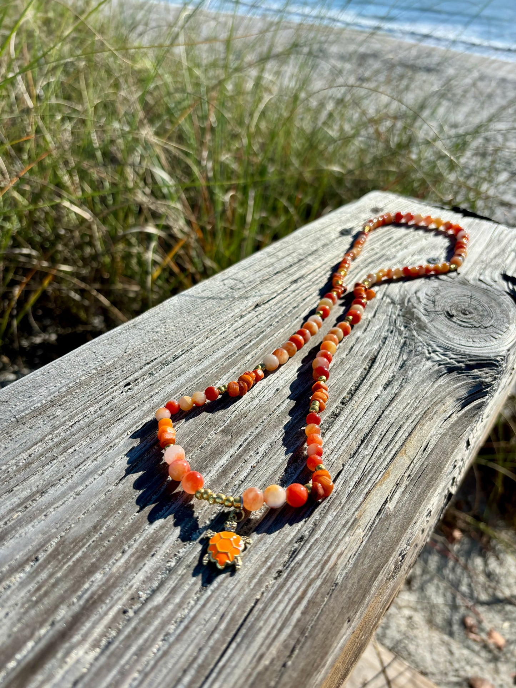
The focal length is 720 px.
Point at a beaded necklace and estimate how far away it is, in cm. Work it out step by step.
Position in the image: (318, 400)
Endpoints: (205, 562), (428, 215)
Apparent size = √((428 - 205)² + (562 - 215)²) = 412 px
Actual size ≈ 13.4 cm
Depth = focal length × actual size / apparent size = 720 × 13.4 / 412 = 23.4 cm
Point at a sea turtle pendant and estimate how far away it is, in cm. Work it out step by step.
Position in the image: (225, 546)
Endpoints: (216, 567), (234, 515)
Apparent size = √((234 - 216)² + (567 - 515)²) = 55 px
Actual size ≈ 1.5 cm
Depth = focal length × actual size / apparent size = 720 × 1.5 / 55 = 19.6 cm
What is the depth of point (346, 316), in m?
0.285
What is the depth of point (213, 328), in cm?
27.0
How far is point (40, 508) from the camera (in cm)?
20.0
